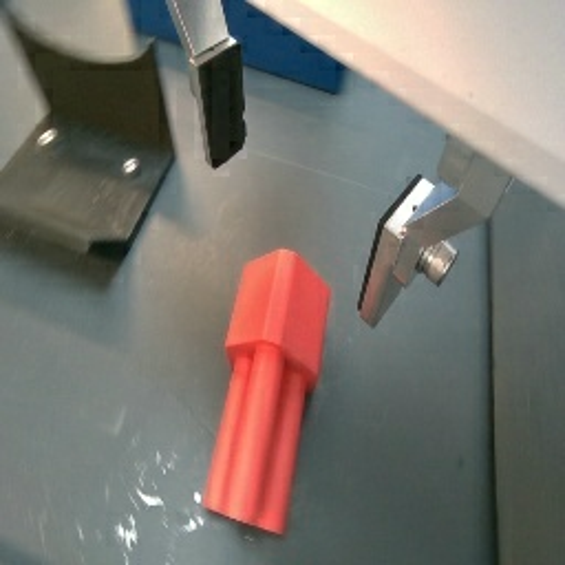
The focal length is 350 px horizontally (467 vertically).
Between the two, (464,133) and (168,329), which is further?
(168,329)

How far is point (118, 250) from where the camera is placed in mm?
246

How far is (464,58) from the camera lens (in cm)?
6.1

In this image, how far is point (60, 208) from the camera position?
25.1cm

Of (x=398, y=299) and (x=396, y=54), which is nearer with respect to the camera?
(x=396, y=54)

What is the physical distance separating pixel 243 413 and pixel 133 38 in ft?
1.10

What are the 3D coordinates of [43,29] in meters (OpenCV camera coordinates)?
(-0.244, -0.199, 0.358)

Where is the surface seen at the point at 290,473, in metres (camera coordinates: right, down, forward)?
(0.007, 0.073, 0.176)

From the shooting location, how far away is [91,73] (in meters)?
0.25

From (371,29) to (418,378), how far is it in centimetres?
17.8

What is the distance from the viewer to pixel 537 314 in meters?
0.20

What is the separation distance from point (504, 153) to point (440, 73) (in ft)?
0.05

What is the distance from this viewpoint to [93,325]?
0.22m

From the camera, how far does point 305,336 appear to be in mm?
181

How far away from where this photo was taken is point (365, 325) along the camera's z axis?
8.92 inches

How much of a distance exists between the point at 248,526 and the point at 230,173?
0.19 m

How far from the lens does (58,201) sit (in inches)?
9.98

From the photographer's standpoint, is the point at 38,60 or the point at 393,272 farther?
the point at 38,60

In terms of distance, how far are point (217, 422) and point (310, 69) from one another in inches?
9.90

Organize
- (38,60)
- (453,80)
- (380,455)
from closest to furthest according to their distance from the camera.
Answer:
(453,80) < (380,455) < (38,60)

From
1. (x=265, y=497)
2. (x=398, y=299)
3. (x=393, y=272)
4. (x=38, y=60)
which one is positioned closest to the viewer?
(x=393, y=272)

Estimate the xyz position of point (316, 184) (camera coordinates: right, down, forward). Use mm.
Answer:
(33, -60, 278)

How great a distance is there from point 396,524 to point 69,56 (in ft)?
1.02
